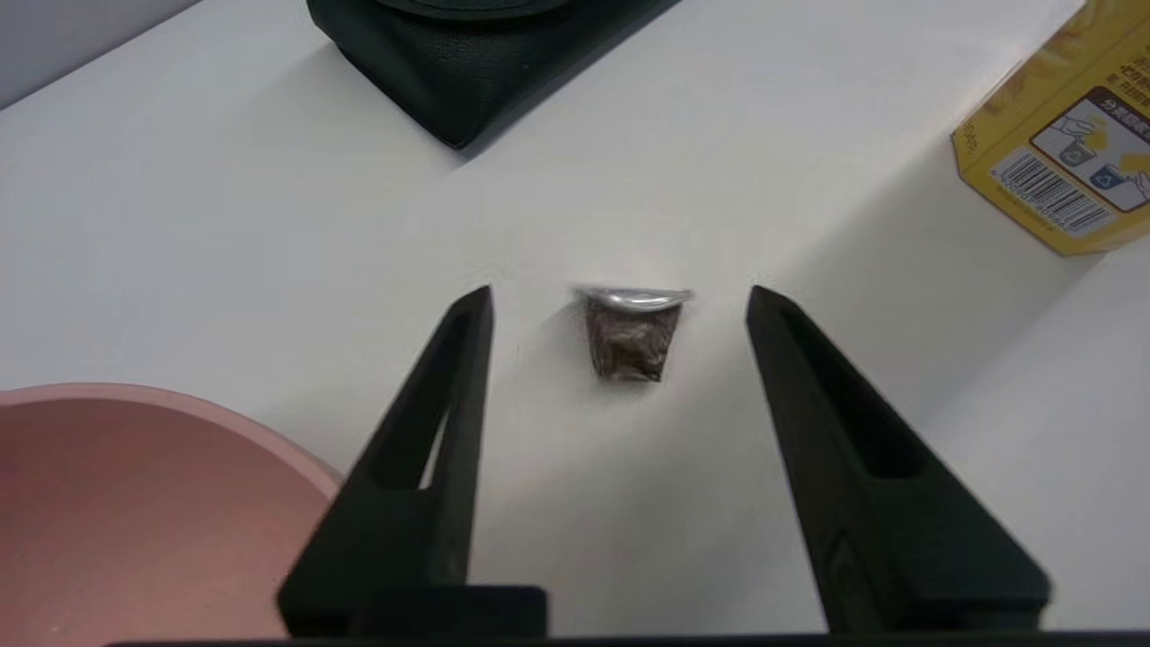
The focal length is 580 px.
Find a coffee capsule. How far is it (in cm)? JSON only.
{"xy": [631, 338], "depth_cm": 16.8}
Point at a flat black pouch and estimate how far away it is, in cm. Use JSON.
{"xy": [466, 53], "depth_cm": 18.4}
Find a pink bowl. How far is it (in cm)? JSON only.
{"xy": [135, 486], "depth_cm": 13.7}
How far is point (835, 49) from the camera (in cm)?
20.3
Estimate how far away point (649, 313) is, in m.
0.170
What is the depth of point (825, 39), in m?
0.204
